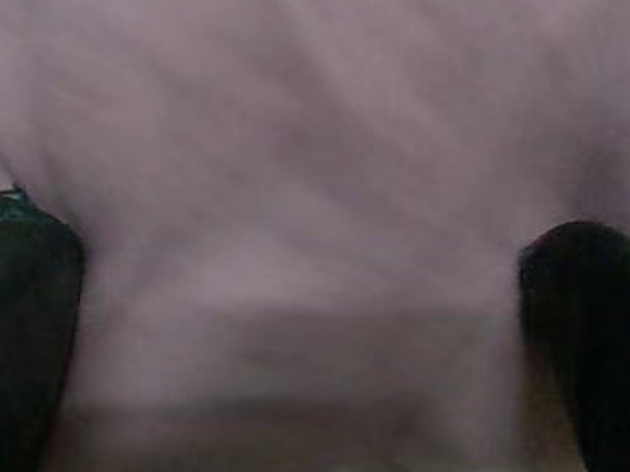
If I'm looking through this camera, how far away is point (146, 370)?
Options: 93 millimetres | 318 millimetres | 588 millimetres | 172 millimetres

93 millimetres

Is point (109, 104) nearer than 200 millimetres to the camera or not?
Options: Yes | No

Yes

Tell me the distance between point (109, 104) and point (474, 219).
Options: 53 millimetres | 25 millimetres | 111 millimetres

53 millimetres

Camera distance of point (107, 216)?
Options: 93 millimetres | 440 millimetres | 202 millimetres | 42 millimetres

93 millimetres

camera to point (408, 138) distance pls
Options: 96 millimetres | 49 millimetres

96 millimetres

